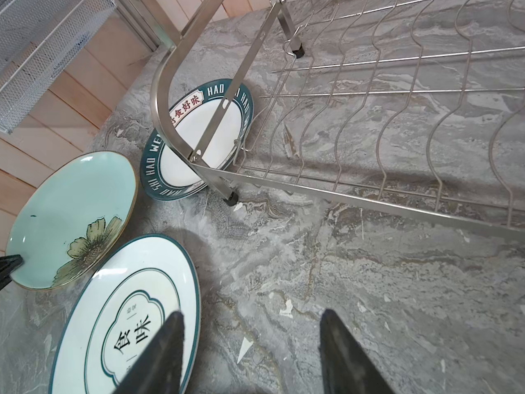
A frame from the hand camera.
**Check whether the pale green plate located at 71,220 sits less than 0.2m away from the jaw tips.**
no

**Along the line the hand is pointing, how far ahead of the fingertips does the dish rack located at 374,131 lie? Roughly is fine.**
21cm

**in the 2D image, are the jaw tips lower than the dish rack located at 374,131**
yes

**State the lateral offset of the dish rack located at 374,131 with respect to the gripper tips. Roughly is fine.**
12cm right

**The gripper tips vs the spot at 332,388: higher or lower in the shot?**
higher

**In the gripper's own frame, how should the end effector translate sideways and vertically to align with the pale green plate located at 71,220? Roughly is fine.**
27cm left and 15cm down

